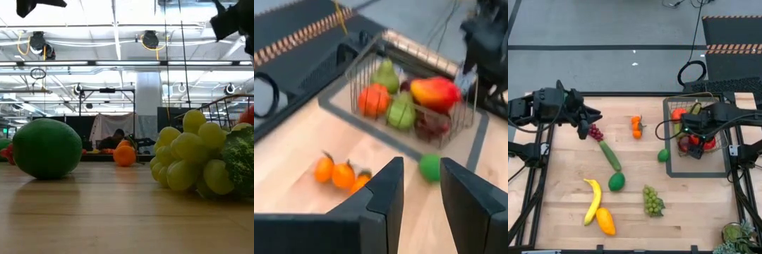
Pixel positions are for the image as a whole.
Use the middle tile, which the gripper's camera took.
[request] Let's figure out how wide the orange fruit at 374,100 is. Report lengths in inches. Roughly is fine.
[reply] roughly 3 inches
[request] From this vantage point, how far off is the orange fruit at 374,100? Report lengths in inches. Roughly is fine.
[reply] roughly 21 inches
